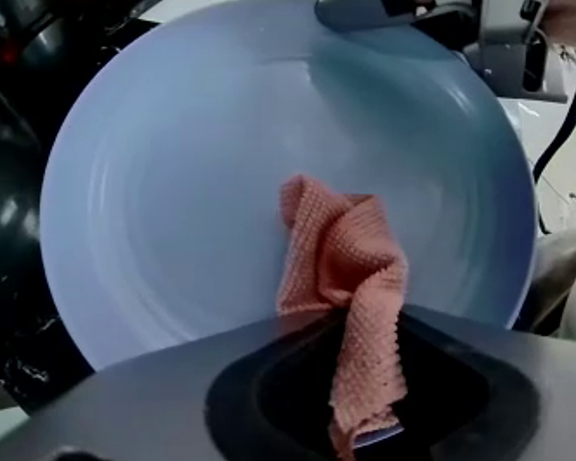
(1) Find the pink waffle-weave cloth. Give the pixel, then the depth in cm.
Solution: x=349, y=266, 10.7 centimetres
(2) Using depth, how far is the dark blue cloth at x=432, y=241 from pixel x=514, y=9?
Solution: no dark blue cloth in view
(3) Tell me the distance between pixel x=125, y=125 and pixel x=427, y=42.
Solution: about 19.2 centimetres
(4) Locate the pale blue plate and estimate the distance from the camera (cm).
Solution: x=179, y=179, 14.8 centimetres
